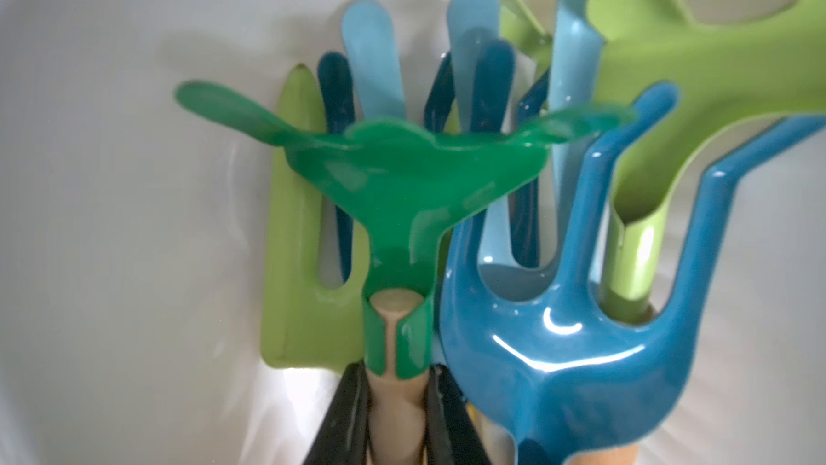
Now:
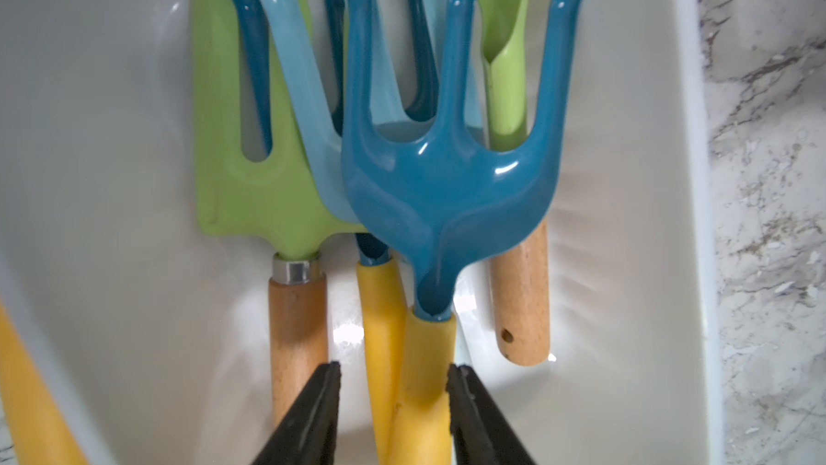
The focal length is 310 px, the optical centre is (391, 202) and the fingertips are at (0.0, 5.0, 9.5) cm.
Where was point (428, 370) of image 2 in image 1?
out of view
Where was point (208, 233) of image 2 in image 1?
[268, 360]
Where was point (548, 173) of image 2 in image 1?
[680, 357]
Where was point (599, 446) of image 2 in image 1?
out of view
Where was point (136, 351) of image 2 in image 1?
out of view
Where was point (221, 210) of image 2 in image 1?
[288, 343]
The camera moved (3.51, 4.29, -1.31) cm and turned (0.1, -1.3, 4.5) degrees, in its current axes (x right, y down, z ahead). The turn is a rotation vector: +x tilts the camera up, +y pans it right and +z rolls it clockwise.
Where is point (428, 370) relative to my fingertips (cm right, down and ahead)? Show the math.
Match in image 1: out of view, so can't triangulate
Estimated depth ≈ 9.5 cm
Right of the camera ≈ 1.1 cm
Down from the camera ≈ 4.8 cm
From the fingertips = (right, down, depth) − fingertips = (1.1, 4.8, 9.5) − (0.0, 5.0, 9.5) = (1.1, -0.2, 0.0) cm
Between the fingers? yes
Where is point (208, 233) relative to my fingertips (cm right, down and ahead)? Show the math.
Match in image 1: (268, 360)
Lens distortion: small
Without the rotation = (268, 360) rotated by (-0.1, 1.3, -4.5) degrees = (289, 368)
Disparity in y = 368 − 233 = 135 px
Pixels from centre = 368 − 202 = 166 px
Depth = (focal length × move down − pixels from centre × move ahead) / disparity = (310 × 4.29 − 166 × (-1.31)) / 135 = (1329.9 − (-217.46)) / 135 = 1547.36 / 135 = 11.5 cm
Right of the camera = (x − centre x) × depth / focal length = (208 − 391) × 11.5 / 310 = -6.8 cm
Down from the camera = (y − centre y) × depth / focal length = (233 − 202) × 11.5 / 310 = 1.1 cm
From the fingertips = (right, down, depth) − fingertips = (-6.8, 1.1, 11.5) − (0.0, 5.0, 9.5) = (-6.8, -3.9, 2.0) cm
Between the fingers? no
